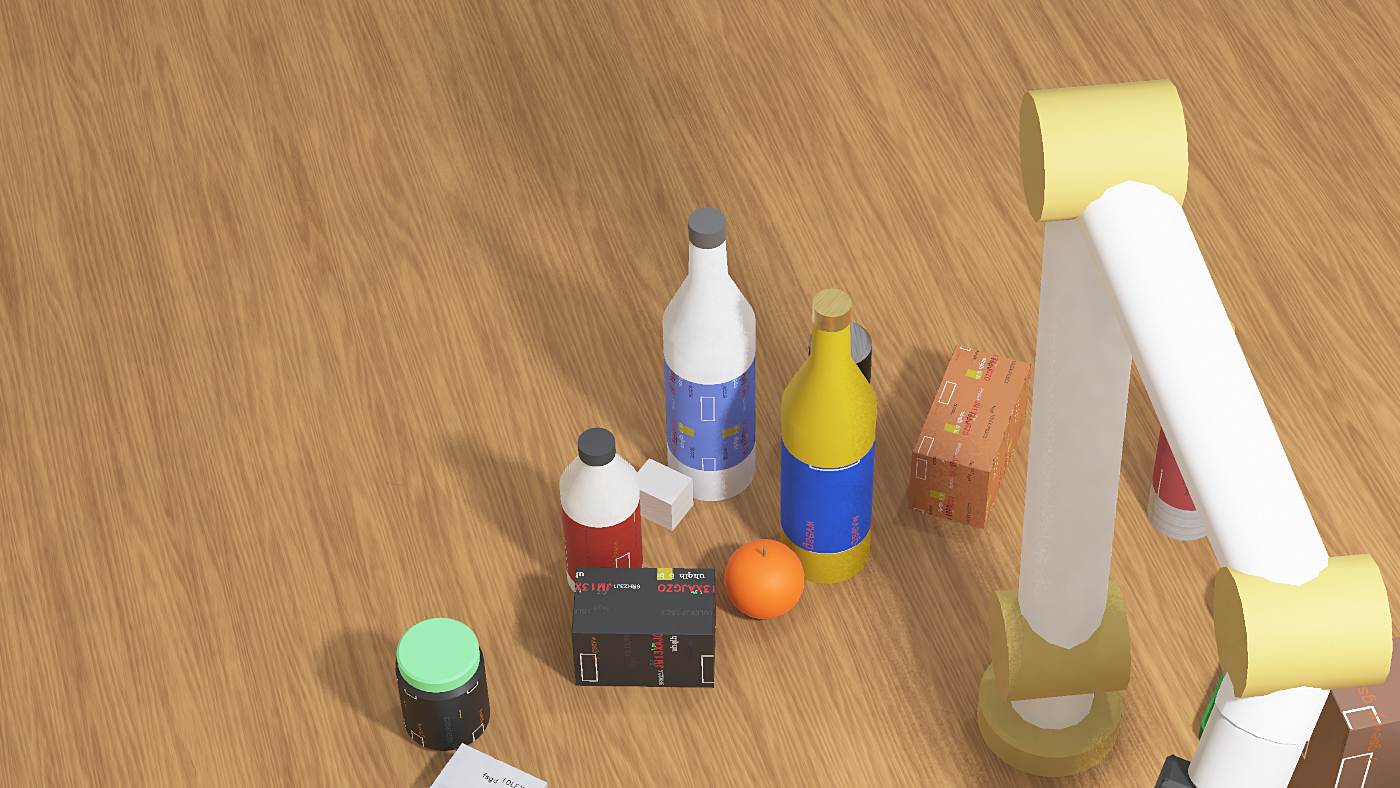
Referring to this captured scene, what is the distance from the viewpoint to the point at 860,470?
2.239 metres

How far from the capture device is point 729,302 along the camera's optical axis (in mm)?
2246

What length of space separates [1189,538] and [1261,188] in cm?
44.1

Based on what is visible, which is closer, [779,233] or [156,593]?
[156,593]

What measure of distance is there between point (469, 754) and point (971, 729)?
40.1cm

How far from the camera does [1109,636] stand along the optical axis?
2.118 m

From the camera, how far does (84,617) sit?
2.323 m

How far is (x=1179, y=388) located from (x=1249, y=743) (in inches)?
9.31

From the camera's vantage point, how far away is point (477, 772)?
218.0 cm

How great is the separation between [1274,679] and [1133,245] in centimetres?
29.3

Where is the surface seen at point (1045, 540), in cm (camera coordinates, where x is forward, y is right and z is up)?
(204.8, 25.4, -10.8)

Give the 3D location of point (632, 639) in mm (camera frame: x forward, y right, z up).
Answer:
(2219, -54, -195)

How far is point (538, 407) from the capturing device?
247.1 centimetres

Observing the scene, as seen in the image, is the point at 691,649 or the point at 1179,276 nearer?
the point at 1179,276

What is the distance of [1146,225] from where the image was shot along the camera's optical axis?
1802 millimetres

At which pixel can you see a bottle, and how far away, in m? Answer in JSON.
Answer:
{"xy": [600, 507], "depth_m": 2.234}

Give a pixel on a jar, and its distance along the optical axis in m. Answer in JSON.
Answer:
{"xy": [442, 684], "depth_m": 2.159}

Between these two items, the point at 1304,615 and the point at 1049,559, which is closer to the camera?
the point at 1304,615

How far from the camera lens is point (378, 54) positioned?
2.788 metres
